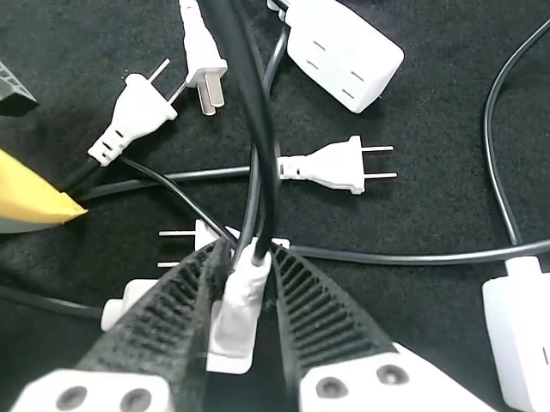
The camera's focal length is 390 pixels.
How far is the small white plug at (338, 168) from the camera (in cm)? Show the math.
Physical span ≈ 2.1 cm
Opposite edges: (331, 144), (344, 189)
Span in the image = √((344 - 331)² + (189 - 144)²) = 47 px
Distance from the camera = focal length × physical span / span in the image = 390 × 2.1 / 47 = 17.4 cm
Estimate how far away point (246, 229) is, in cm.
15.7
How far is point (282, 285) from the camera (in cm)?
11.1
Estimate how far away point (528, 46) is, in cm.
18.8
